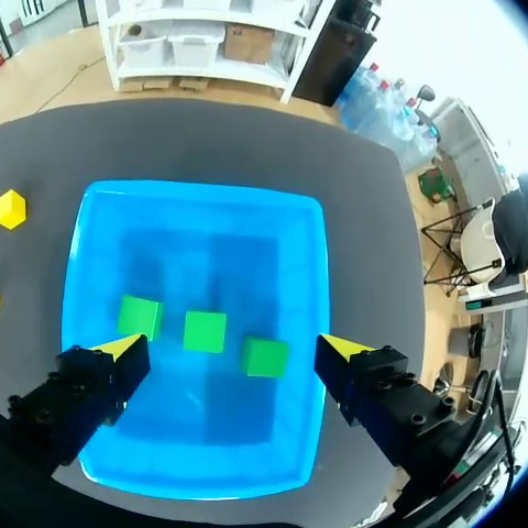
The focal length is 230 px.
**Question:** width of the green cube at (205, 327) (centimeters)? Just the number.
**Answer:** 2.9

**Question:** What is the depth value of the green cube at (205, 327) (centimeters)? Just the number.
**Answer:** 16.2

